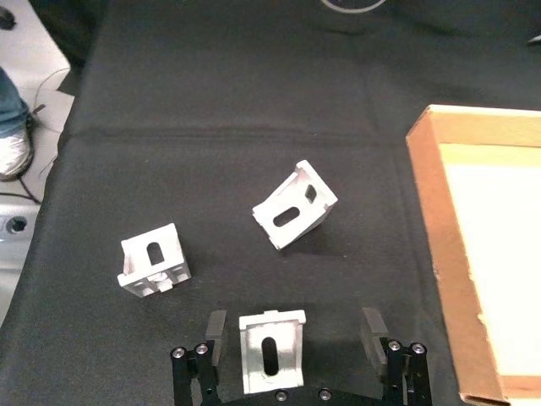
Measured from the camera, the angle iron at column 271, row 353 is 192 mm away.
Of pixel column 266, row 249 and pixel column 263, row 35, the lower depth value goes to pixel column 266, row 249.
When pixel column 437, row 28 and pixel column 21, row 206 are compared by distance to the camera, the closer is pixel column 437, row 28.
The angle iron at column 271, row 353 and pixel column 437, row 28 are 359 mm apart.
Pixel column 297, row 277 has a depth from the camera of 225 mm.
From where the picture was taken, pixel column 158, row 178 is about 244 mm away.
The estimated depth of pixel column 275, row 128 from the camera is 273 mm.
